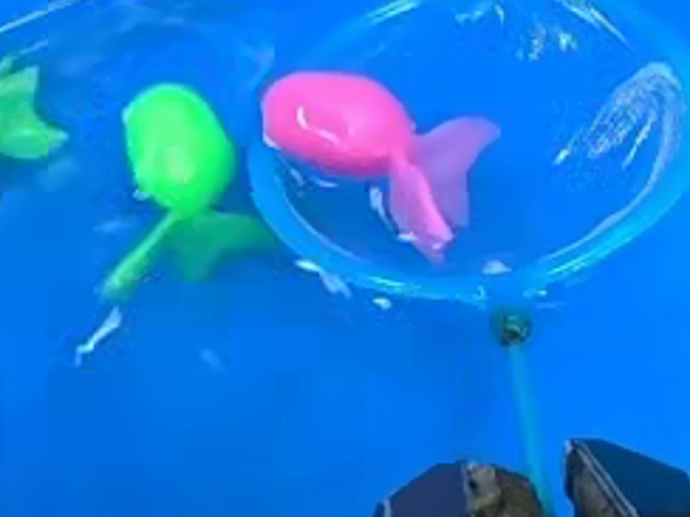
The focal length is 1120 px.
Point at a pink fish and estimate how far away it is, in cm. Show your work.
Location: (337, 122)
Opposite edges: (263, 117), (466, 193)
Apparent span = sqrt((466 - 263)^2 + (193 - 117)^2) = 217 px
Physical span ≈ 3.4 cm
Depth = focal length * physical span / apparent span = 1120 * 3.4 / 217 = 17.5 cm
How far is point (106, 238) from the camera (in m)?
0.18
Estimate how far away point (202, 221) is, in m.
0.18
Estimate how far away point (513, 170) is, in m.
0.17
